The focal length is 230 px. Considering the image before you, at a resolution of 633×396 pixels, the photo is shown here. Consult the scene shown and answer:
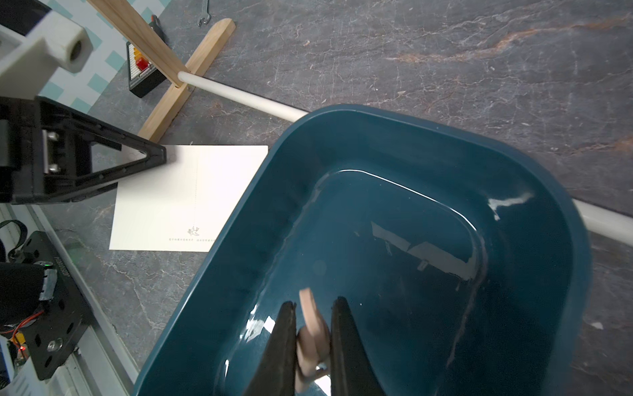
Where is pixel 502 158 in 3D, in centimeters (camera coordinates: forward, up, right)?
(12.0, 2.0, 9.7)

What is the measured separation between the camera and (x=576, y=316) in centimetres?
10.0

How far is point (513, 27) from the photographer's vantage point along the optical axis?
203mm

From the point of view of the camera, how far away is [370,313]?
0.540 feet

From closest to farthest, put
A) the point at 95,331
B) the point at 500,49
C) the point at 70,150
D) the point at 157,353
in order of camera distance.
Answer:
the point at 157,353, the point at 70,150, the point at 500,49, the point at 95,331

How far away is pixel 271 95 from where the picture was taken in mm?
271

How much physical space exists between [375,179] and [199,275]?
5.81 inches

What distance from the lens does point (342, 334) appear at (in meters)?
0.07

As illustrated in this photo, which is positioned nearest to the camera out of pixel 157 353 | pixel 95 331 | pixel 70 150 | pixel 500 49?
pixel 157 353

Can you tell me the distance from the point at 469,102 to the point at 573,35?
0.301ft

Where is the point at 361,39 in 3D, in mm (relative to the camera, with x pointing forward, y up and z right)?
(253, 168, 51)

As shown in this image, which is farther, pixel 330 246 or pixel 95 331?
pixel 95 331

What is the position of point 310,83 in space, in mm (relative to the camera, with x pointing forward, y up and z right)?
(257, 124, -7)

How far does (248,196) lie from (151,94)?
1.128 ft

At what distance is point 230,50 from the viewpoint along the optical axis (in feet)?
1.07

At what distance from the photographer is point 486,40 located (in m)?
0.21

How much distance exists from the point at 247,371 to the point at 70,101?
603mm

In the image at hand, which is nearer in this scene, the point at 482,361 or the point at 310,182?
the point at 482,361

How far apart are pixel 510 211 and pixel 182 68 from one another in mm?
392

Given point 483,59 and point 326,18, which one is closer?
point 483,59

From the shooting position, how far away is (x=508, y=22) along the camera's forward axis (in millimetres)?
206

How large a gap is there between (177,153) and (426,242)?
0.855 ft

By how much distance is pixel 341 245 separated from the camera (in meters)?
0.18
